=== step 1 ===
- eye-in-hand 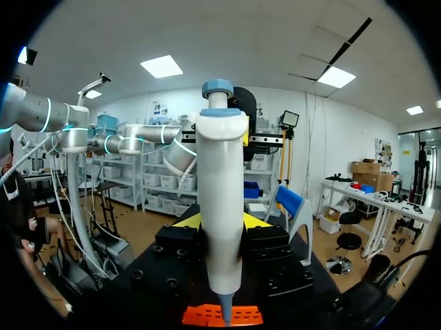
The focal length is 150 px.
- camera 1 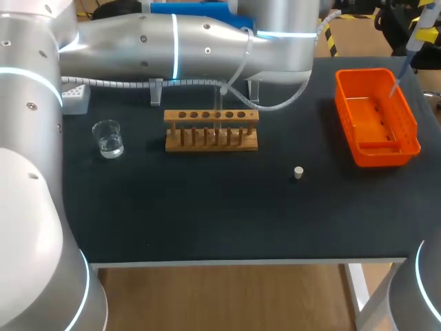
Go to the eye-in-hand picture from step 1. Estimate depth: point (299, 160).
around 2.60 metres

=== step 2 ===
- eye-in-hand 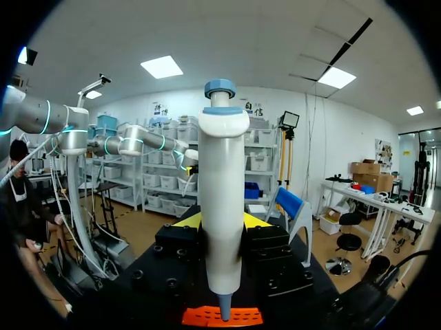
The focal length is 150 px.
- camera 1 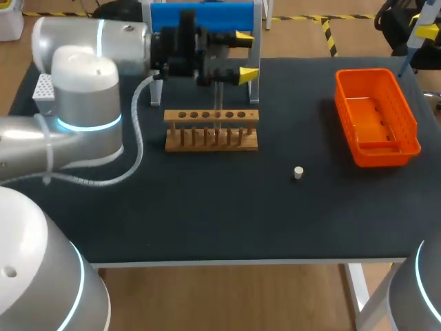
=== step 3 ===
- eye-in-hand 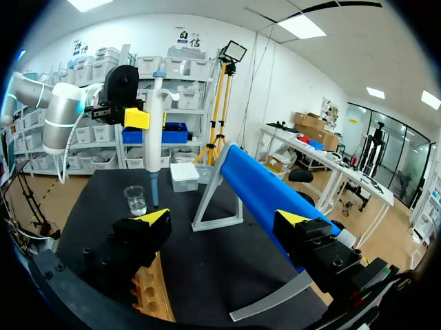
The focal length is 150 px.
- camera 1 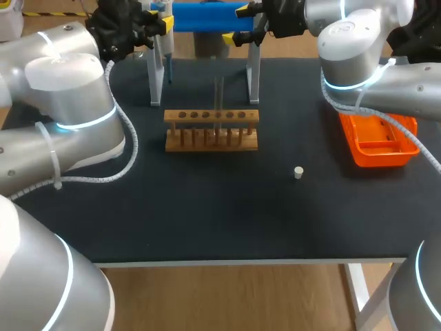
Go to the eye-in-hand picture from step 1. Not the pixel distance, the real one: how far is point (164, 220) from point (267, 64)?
around 3.10 metres

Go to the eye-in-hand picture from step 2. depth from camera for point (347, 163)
around 2.46 metres

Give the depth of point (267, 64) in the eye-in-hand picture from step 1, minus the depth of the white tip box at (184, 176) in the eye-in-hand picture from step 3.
1.33 metres

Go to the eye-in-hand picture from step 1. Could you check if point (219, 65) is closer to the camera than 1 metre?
no

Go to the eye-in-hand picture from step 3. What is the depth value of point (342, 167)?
around 1.22 metres

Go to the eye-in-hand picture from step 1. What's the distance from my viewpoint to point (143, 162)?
around 2.42 metres

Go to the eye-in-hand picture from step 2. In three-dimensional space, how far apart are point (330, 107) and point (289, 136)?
around 1.67 metres

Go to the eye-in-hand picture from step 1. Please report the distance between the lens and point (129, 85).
around 2.42 metres

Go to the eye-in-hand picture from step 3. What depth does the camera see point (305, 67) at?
around 2.52 metres

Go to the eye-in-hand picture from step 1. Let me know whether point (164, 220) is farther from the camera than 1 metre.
yes

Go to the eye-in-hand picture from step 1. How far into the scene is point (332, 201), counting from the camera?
around 2.45 metres

